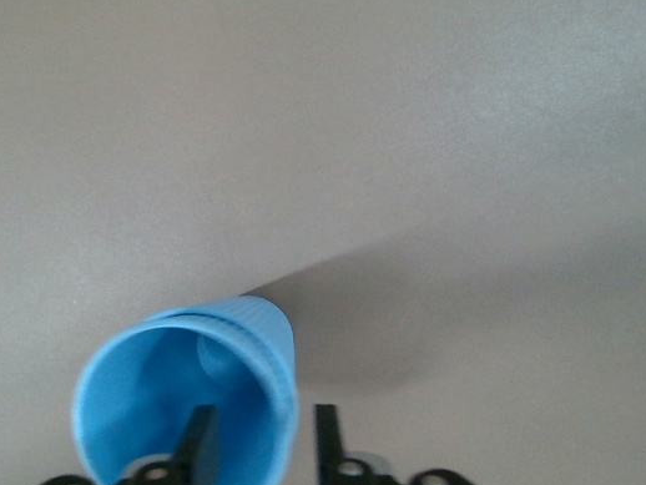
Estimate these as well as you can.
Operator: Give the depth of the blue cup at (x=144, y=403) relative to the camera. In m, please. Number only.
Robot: 0.200
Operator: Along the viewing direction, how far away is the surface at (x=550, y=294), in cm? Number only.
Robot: 28.0
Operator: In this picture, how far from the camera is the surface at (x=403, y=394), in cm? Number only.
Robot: 29.6
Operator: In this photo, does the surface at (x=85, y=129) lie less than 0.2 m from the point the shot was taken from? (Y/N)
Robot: N
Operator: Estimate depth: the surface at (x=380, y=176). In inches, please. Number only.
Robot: 11.3
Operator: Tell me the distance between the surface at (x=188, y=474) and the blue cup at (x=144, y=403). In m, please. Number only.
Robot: 0.091
